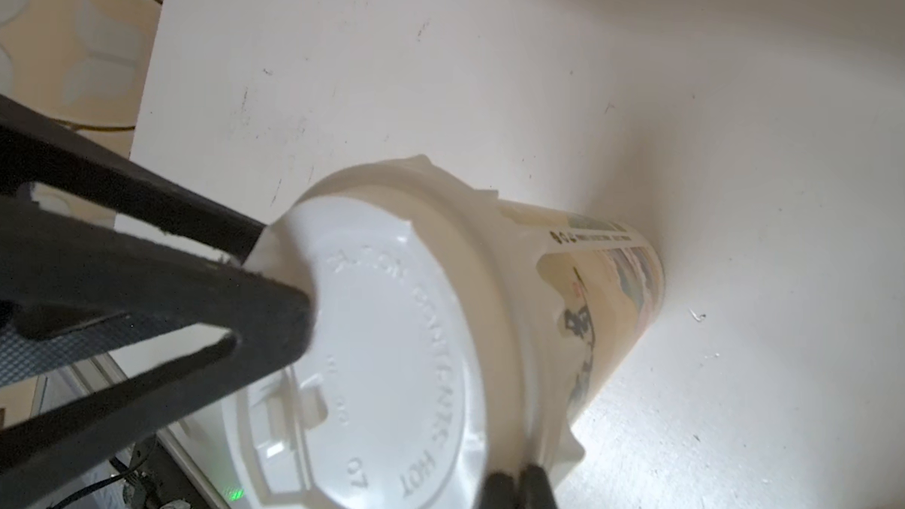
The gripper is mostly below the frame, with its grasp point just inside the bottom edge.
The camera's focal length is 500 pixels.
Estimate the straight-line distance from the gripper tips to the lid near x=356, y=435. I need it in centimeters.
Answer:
4.7 cm
